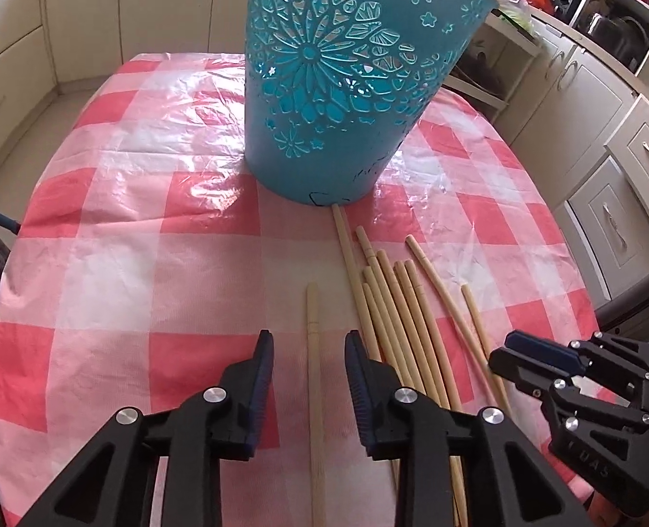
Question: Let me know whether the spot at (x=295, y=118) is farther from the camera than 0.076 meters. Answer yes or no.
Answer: Yes

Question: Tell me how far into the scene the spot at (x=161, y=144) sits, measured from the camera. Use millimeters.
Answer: 177 millimeters, roughly.

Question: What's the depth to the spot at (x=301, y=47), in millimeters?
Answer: The camera is 99 millimeters from the spot at (x=301, y=47).

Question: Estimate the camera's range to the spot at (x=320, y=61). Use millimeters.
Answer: Maybe 103 millimeters.

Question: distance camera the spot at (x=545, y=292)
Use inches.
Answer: Approximately 8.4 inches.

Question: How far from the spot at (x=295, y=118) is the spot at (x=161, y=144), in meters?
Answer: That's roughly 0.112 meters.

